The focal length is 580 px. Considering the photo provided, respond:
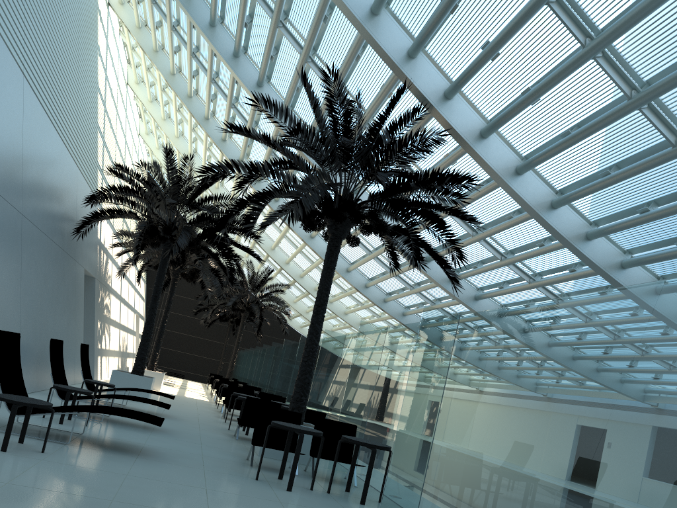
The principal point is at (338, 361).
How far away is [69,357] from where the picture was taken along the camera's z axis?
1470 centimetres

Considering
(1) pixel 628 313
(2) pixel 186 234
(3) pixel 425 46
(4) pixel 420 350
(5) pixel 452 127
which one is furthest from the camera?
(2) pixel 186 234

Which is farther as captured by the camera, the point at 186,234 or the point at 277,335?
the point at 277,335

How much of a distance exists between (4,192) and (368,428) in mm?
7194

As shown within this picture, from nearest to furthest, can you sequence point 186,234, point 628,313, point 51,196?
point 628,313 < point 51,196 < point 186,234

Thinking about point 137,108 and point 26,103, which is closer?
point 26,103

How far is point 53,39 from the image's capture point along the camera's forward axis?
1267 cm

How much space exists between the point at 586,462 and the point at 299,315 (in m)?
33.0

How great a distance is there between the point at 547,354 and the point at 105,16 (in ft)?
69.3

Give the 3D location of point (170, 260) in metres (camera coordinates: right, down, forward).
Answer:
(-5.89, -3.55, 20.26)

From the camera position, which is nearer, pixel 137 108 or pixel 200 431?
pixel 200 431

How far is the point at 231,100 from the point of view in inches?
714

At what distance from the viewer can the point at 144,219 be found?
15.7 m

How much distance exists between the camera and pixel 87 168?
1685cm

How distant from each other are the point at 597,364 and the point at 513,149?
7.52 meters

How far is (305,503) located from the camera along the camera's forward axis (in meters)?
6.62

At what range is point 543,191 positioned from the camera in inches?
431

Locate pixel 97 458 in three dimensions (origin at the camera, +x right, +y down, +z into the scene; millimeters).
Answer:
(-2695, 1089, 6445)

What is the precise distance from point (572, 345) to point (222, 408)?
13.2 meters

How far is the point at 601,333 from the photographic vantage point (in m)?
4.75

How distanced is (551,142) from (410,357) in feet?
15.9

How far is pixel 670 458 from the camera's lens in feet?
12.5

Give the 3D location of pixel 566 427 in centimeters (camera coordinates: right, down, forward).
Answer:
(194, 56, 489)
